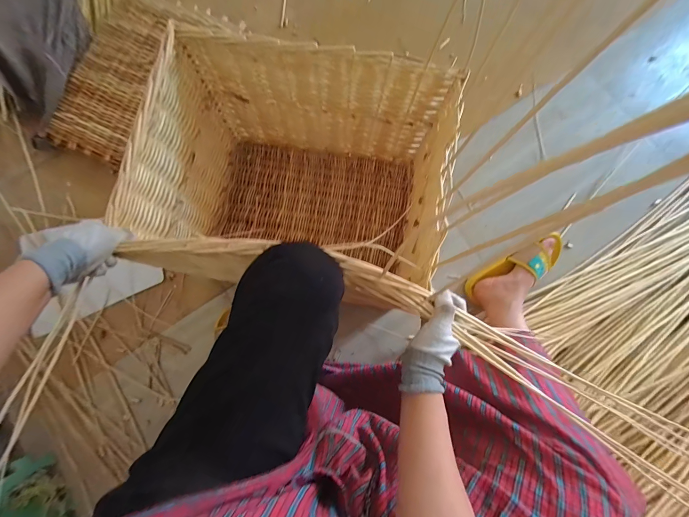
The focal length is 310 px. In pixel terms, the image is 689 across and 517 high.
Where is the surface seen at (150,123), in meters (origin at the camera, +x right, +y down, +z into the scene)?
(-0.321, -0.224, 0.515)

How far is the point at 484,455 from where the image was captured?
474 millimetres

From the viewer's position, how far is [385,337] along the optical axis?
78.7cm

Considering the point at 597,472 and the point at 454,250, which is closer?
the point at 597,472

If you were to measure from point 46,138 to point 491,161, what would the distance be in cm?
122.3

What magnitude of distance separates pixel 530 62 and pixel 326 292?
3.001 ft

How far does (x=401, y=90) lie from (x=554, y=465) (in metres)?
0.631

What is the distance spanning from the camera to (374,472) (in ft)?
1.521

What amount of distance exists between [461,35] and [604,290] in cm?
78.9

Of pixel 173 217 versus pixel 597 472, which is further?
pixel 173 217

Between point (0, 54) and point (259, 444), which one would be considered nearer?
point (259, 444)

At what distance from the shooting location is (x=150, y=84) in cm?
49.9

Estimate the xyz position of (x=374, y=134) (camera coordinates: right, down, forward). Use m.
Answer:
(0.071, -0.292, 0.730)

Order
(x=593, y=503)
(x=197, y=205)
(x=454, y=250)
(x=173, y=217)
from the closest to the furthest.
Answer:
(x=593, y=503) → (x=173, y=217) → (x=197, y=205) → (x=454, y=250)

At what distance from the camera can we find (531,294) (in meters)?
0.765

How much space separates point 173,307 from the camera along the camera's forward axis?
0.792m

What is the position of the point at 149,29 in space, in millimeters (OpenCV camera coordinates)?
(-538, -631, 857)

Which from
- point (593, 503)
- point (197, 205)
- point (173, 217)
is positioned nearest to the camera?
point (593, 503)

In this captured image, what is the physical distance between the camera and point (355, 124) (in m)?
0.699

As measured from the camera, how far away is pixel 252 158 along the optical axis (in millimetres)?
838

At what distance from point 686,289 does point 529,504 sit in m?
0.721

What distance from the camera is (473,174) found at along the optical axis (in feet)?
2.927

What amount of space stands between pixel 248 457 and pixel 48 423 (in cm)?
68.4
